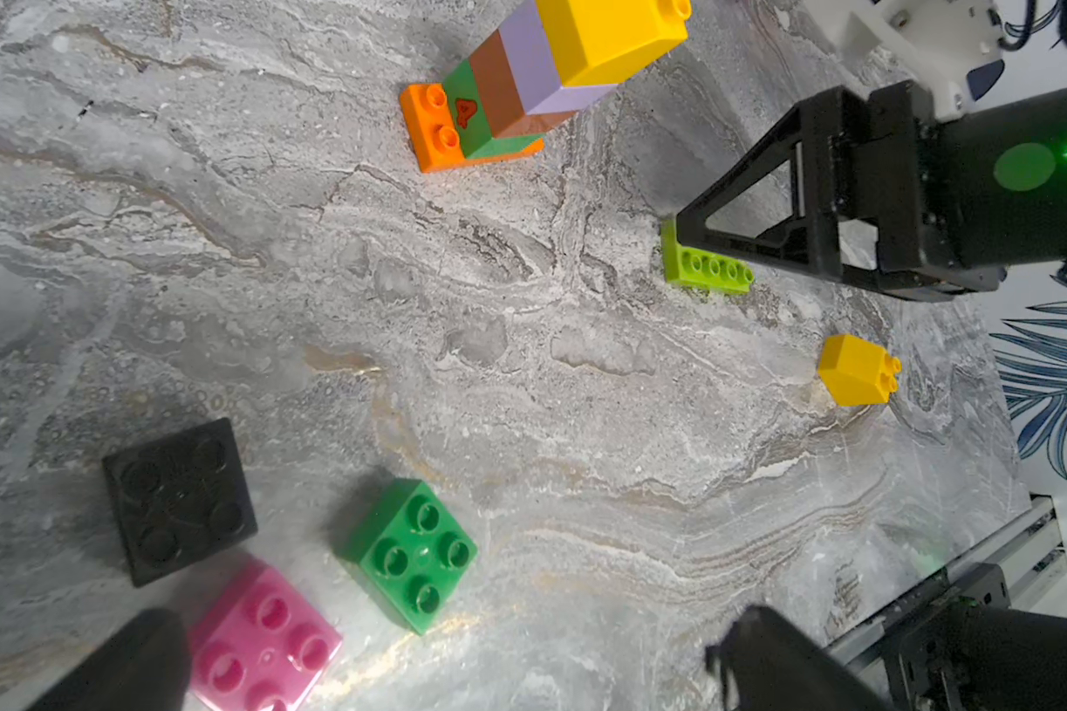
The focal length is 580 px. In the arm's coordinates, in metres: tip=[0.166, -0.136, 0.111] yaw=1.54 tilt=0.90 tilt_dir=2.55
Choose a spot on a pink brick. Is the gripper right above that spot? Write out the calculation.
Pink brick: at (260, 646)
Spot straight below the gripper: (286, 571)
Offset right in the picture ≈ -0.005 m
Offset up in the picture ≈ -0.017 m
Picture right, in the arm's axes = (cos(yaw), sin(yaw)) = (cos(1.54), sin(1.54)) = (0.031, 1.000)
Picture up, in the arm's axes = (-sin(yaw), cos(yaw)) = (-1.000, 0.031)
Move = offset right × picture right + offset up × picture up = -0.005 × (0.031, 1.000) + (-0.017) × (-1.000, 0.031) = (0.017, -0.006) m
Goal = tip + move = (0.166, -0.136) + (0.017, -0.006) = (0.183, -0.142) m
Length of the move = √(0.017² + (-0.006)²) = 0.018 m
Lined up (within 0.02 m)? 0.018 < 0.02, so yes
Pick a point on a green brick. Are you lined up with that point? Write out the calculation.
Green brick: at (412, 550)
Spot straight below the gripper: (286, 571)
Offset right in the picture ≈ 0.039 m
Offset up in the picture ≈ 0.003 m
Picture right, in the arm's axes = (cos(yaw), sin(yaw)) = (cos(1.54), sin(1.54)) = (0.031, 1.000)
Picture up, in the arm's axes = (-sin(yaw), cos(yaw)) = (-1.000, 0.031)
Move = offset right × picture right + offset up × picture up = 0.039 × (0.031, 1.000) + 0.003 × (-1.000, 0.031) = (-0.002, 0.039) m
Goal = tip + move = (0.166, -0.136) + (-0.002, 0.039) = (0.164, -0.097) m
Length of the move = √((-0.002)² + 0.039²) = 0.039 m
Lined up (within 0.02 m)? 0.039 ≥ 0.02, so no
